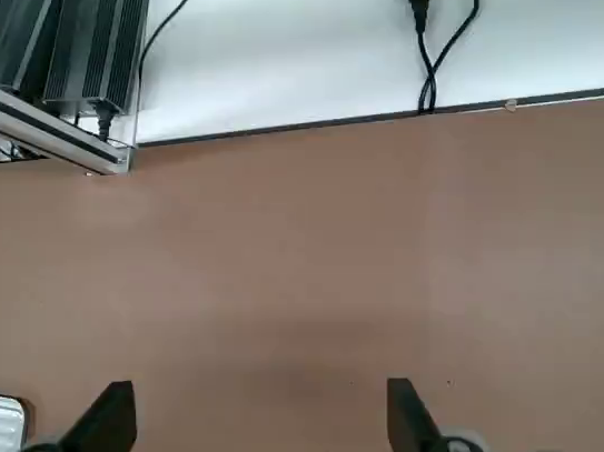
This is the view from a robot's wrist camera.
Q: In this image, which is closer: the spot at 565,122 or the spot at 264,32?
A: the spot at 565,122
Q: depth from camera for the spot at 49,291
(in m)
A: 0.628 m
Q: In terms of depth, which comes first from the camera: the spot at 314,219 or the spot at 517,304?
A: the spot at 517,304
